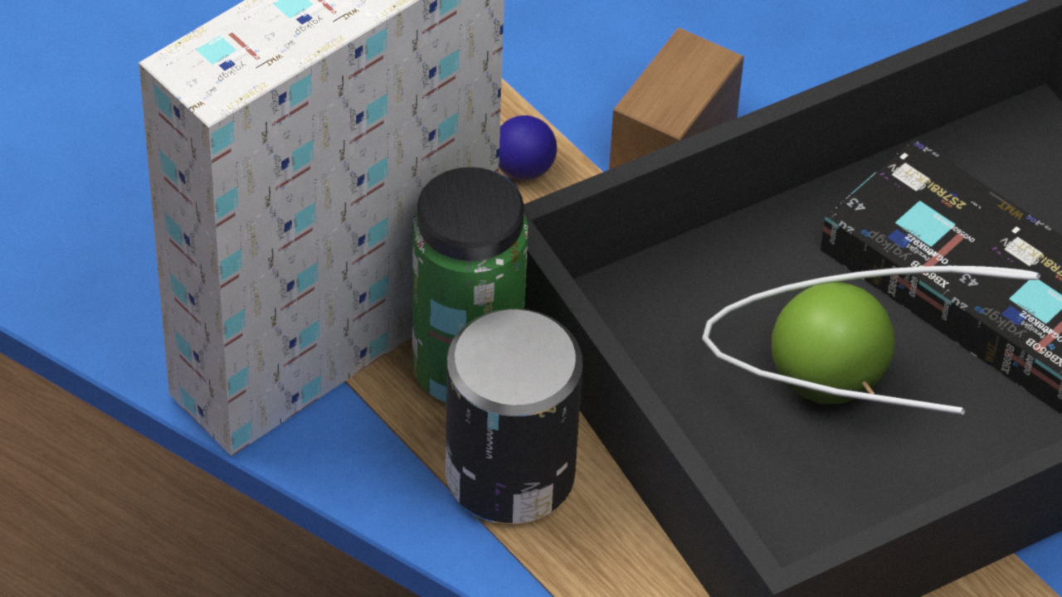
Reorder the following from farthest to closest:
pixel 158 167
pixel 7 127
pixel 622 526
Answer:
pixel 7 127 > pixel 622 526 > pixel 158 167

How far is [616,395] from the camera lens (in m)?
1.864

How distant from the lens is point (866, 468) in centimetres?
190.4

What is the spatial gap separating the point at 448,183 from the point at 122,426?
93.0 cm

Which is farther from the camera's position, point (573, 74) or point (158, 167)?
point (573, 74)

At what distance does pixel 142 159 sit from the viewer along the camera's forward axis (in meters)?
2.044

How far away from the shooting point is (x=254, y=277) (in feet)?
5.899

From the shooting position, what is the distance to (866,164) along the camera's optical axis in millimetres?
2051

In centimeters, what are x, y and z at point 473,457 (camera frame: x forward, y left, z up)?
(183.3, 3.2, -8.8)

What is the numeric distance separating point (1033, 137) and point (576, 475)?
39.0 cm

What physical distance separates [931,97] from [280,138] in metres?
0.490

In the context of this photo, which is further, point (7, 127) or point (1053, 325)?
point (7, 127)

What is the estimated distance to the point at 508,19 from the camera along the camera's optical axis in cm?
212.8

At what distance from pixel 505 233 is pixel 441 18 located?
12.9 cm

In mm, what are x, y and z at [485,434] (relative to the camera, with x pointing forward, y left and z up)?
(1810, 25, -74)

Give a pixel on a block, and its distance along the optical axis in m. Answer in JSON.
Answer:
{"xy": [676, 97], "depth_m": 2.003}

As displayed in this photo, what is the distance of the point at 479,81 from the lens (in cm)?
183.3

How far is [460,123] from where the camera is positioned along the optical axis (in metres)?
1.847

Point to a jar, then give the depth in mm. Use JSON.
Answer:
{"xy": [463, 262], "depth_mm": 1826}
